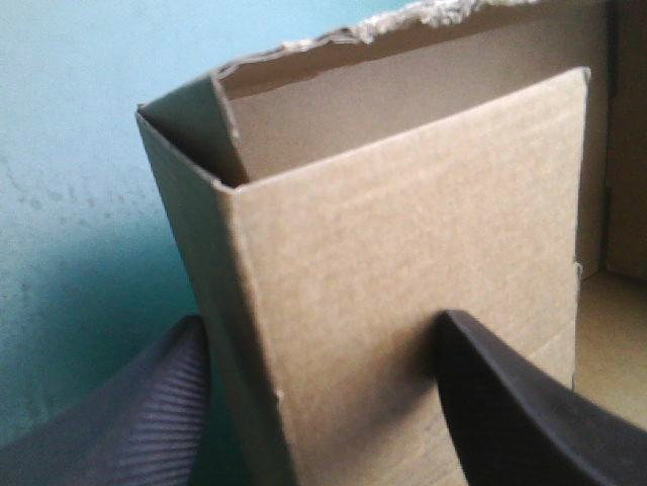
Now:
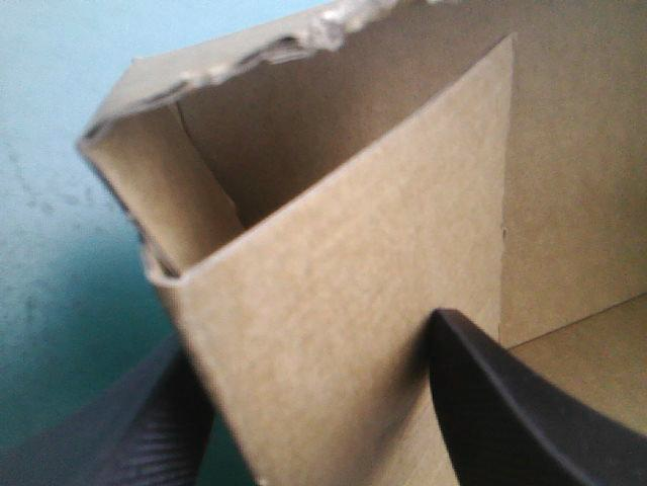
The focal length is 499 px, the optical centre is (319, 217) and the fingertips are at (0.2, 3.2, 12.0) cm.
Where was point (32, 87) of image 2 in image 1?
[19, 96]
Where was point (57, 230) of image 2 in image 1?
[44, 222]
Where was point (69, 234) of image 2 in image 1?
[55, 226]
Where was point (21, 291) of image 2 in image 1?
[15, 274]
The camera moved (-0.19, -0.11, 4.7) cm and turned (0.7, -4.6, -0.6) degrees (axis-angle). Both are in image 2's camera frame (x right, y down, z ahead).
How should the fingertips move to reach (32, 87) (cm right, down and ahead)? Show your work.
Match in image 1: (19, 96)
Lens distortion: small
With the camera's turn undone = (19, 96) rotated by (-0.7, 4.6, 0.6) degrees = (73, 105)
Shift in x = 73 - 32 = 41 px
Pixels from centre = 73 - 319 = -246 px
Depth = (focal length * move right - pixels from centre * move ahead) / shift = (499 * (-0.19) - (-246) * 4.7) / 41 = (-94.81 - (-1156.2)) / 41 = 1061.39 / 41 = 25.9 cm
Right of the camera: about -14.7 cm
Down from the camera: about -6.6 cm
Offset = (right, down, depth) - fingertips = (-14.7, -6.6, 25.9) - (0.2, 3.2, 12.0) = (-14.9, -9.8, 13.9) cm
Is that point where the fingertips would close? no
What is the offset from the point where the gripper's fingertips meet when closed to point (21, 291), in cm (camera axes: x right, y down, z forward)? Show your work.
Match in image 1: (15, 274)
Lens distortion: small
With the camera's turn undone = (15, 274) rotated by (-0.7, 4.6, 0.6) degrees = (67, 275)
Shift in x = 67 - 21 = 46 px
Pixels from centre = 67 - 319 = -252 px
Depth = (focal length * move right - pixels from centre * move ahead) / shift = (499 * (-0.19) - (-252) * 4.7) / 46 = (-94.81 - (-1184.4)) / 46 = 1089.59 / 46 = 23.7 cm
Right of the camera: about -14.0 cm
Down from the camera: about 3.4 cm
Offset = (right, down, depth) - fingertips = (-14.0, 3.4, 23.7) - (0.2, 3.2, 12.0) = (-14.2, 0.2, 11.7) cm
Is that point where the fingertips would close? no
